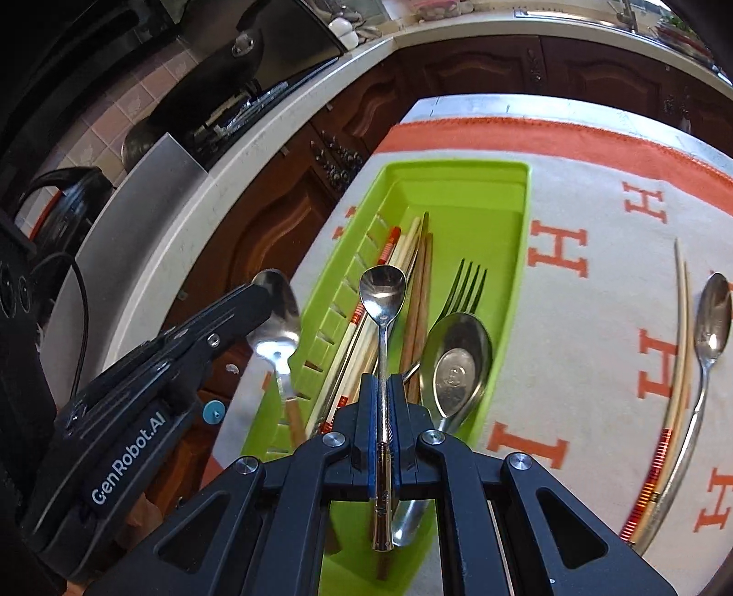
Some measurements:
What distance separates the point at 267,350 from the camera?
5.0 inches
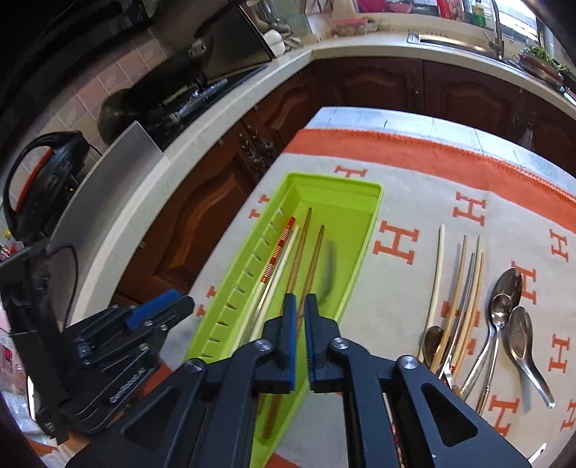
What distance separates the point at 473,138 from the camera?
10.7 inches
